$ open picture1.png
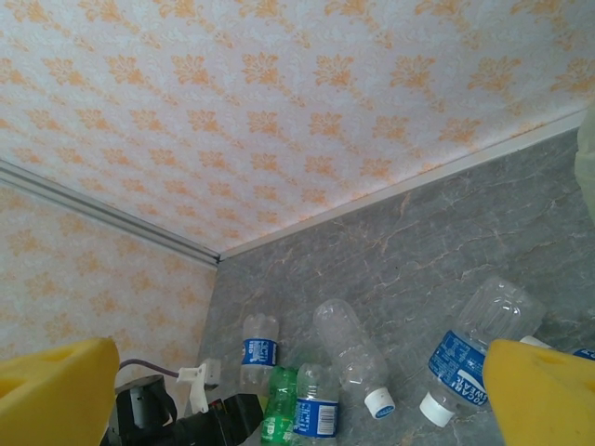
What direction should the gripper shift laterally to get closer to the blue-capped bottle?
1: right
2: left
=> 1: right
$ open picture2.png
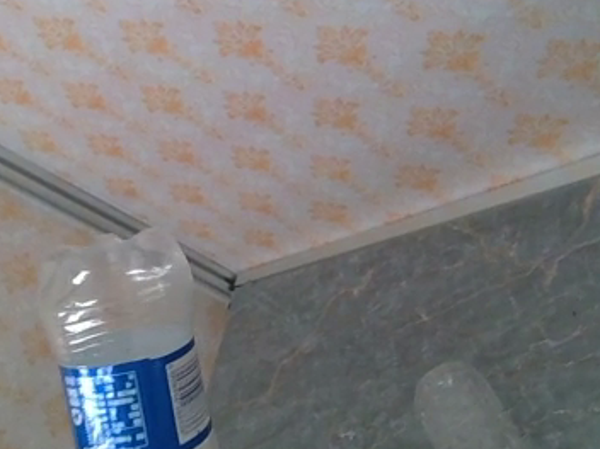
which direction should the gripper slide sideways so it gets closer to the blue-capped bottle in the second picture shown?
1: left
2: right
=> 1: left
